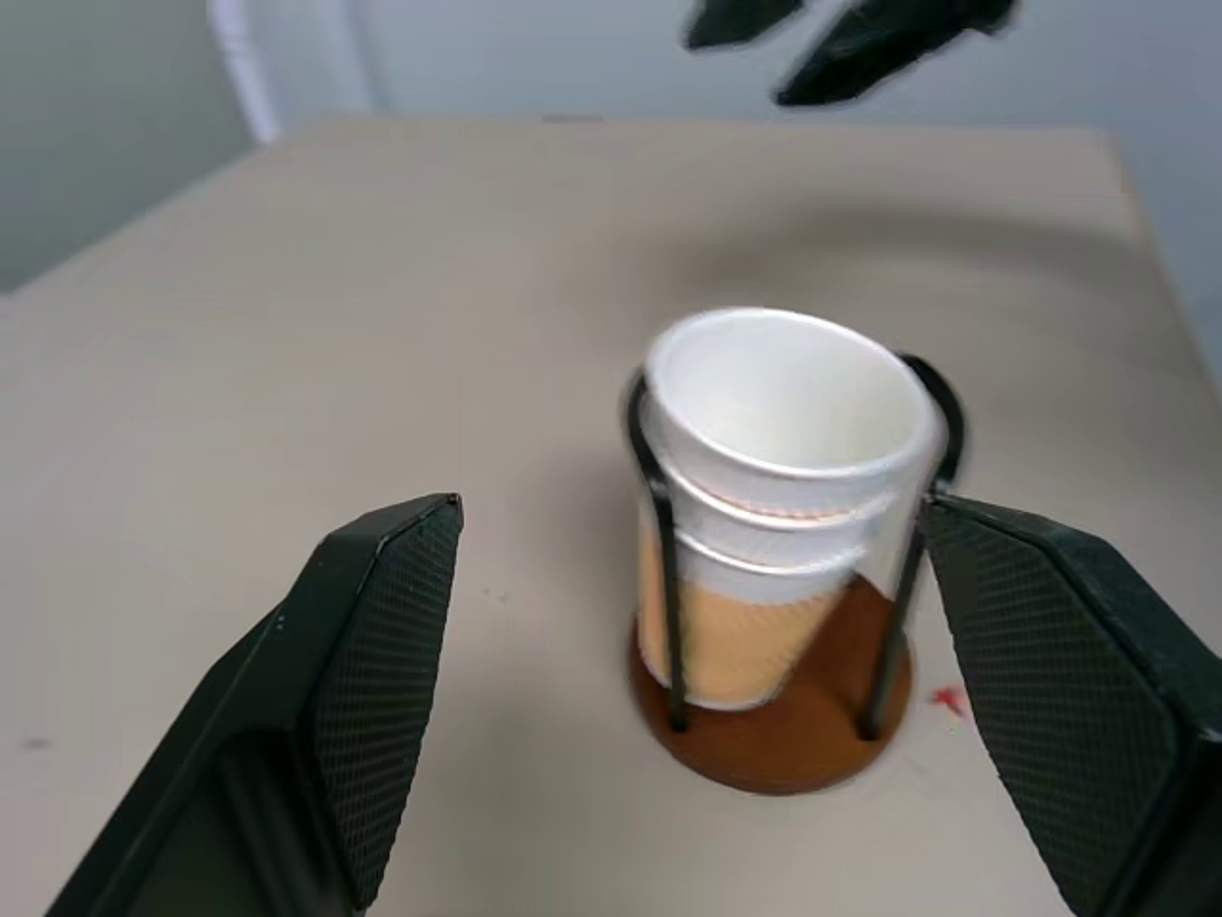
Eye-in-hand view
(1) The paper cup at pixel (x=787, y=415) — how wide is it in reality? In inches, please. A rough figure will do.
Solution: 3 inches
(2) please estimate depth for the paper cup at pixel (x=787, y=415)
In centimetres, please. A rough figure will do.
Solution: 23 centimetres
